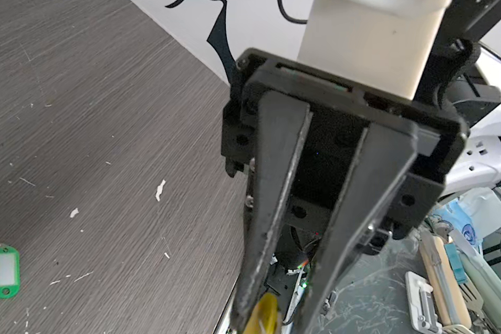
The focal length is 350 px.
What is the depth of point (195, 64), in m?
0.643
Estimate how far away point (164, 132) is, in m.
0.534
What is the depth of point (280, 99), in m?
0.133
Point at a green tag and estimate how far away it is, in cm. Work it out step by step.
Pixel: (3, 273)
Edge pixels: (5, 245), (5, 298)
Span in pixels = 298 − 245 = 53 px
Physical span ≈ 4.9 cm
Distance = focal length × physical span ÷ span in pixels = 350 × 4.9 ÷ 53 = 32.4 cm
